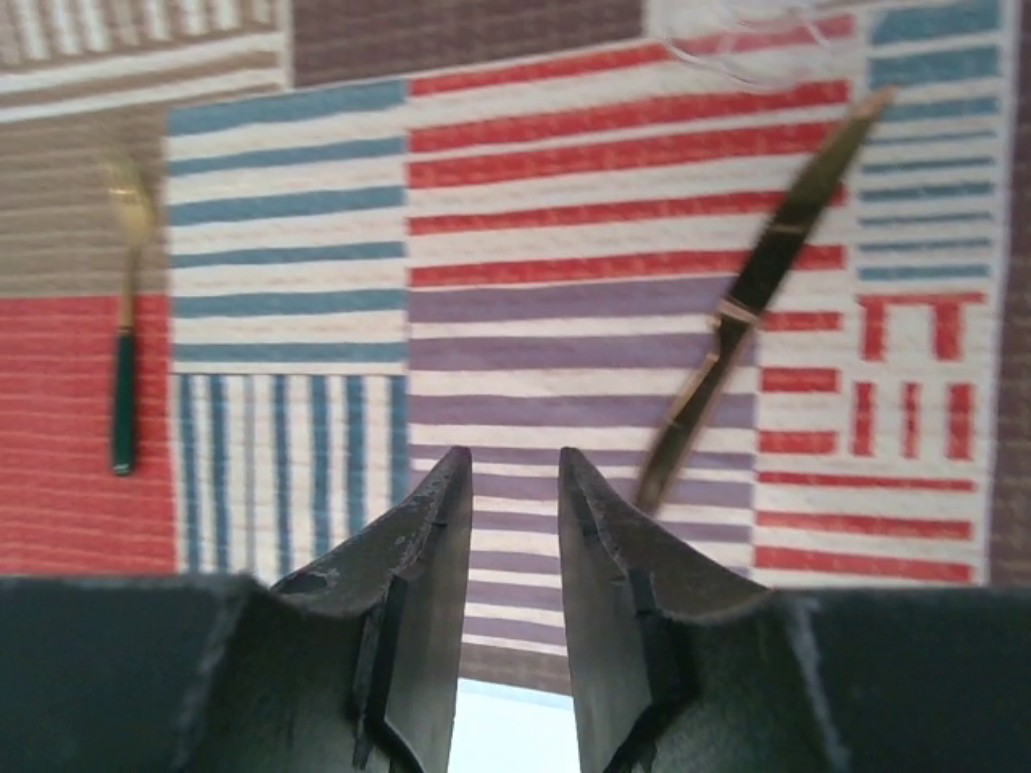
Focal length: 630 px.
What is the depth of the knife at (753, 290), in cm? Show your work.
Actual span ≈ 1.7 cm
Edge pixels: (735, 280), (770, 300)
Span in pixels = √((770 - 735)² + (300 - 280)²) = 40 px
Distance from the camera = focal length · actual span / span in pixels = 630 · 1.7 / 40 = 26.8 cm
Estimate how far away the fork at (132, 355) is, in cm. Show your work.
Actual span ≈ 18.1 cm
Edge pixels: (128, 156), (135, 465)
Span in pixels = √((135 - 128)² + (465 - 156)²) = 309 px
Distance from the camera = focal length · actual span / span in pixels = 630 · 18.1 / 309 = 36.9 cm
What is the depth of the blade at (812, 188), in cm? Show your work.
Actual span ≈ 9.7 cm
Edge pixels: (743, 306), (867, 97)
Span in pixels = √((867 - 743)² + (306 - 97)²) = 243 px
Distance from the camera = focal length · actual span / span in pixels = 630 · 9.7 / 243 = 25.1 cm
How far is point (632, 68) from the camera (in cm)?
28.0
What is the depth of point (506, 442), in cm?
30.7
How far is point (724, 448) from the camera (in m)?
0.28
